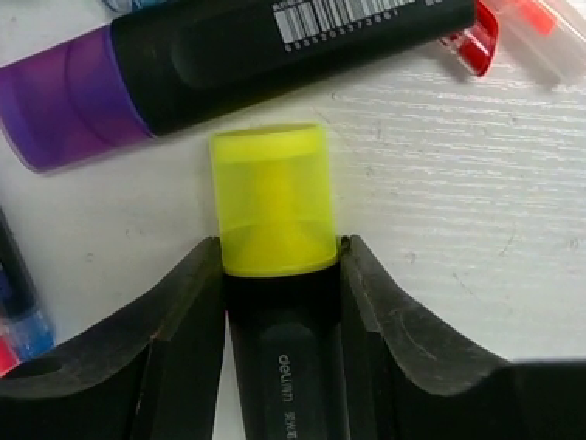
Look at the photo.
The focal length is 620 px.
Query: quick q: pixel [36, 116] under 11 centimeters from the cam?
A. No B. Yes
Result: A
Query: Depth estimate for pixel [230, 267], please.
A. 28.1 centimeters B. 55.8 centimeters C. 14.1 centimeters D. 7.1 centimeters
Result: C
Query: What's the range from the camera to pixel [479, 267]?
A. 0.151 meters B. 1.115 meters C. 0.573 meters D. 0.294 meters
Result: A
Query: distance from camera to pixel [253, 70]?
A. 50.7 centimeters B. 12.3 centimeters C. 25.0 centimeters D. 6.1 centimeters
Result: B
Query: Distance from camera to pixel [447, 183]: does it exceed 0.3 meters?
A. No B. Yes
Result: A
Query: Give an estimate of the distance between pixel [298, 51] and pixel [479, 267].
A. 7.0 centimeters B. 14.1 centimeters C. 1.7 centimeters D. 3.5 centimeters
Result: A
